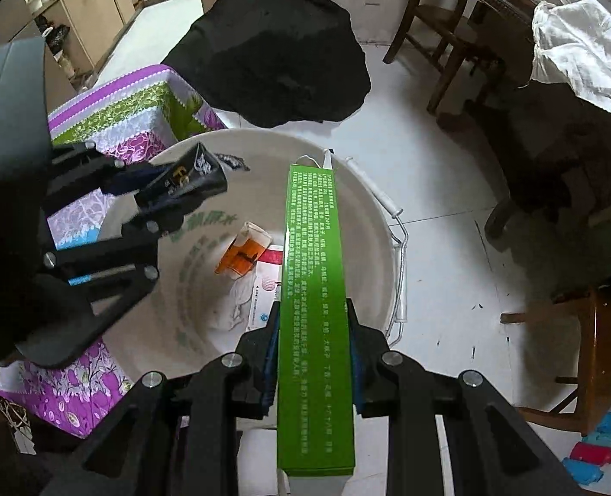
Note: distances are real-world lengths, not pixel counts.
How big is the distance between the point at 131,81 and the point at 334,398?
521 millimetres

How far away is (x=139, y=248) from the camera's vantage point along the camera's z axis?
107mm

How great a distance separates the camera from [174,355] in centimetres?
23.8

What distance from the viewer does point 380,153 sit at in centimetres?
90.6

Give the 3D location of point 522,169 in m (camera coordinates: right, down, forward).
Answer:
(0.792, -0.289, 0.694)

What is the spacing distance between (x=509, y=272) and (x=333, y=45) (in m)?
1.117

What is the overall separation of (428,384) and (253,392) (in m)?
0.051

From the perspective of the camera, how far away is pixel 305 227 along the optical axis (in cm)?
11.4

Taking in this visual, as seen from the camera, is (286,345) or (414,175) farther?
(414,175)

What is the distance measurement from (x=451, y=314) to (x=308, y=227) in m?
0.808

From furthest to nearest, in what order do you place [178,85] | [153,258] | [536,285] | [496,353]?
[536,285]
[496,353]
[178,85]
[153,258]

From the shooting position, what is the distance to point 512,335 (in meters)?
0.707

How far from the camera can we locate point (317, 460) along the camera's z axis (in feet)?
0.200

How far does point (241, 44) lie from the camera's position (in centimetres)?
70.7

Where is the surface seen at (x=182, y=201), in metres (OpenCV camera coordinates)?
(-0.072, -0.027, 0.142)

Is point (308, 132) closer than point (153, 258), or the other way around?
point (153, 258)

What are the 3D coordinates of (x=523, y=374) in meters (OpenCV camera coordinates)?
(0.818, 0.483, 0.657)

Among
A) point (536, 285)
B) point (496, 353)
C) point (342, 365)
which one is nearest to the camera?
point (342, 365)

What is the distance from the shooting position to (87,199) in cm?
25.0

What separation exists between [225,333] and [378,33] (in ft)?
5.307

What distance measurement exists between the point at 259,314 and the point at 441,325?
62.8 cm

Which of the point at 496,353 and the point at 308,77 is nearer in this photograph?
the point at 496,353

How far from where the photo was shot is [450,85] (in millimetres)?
1085
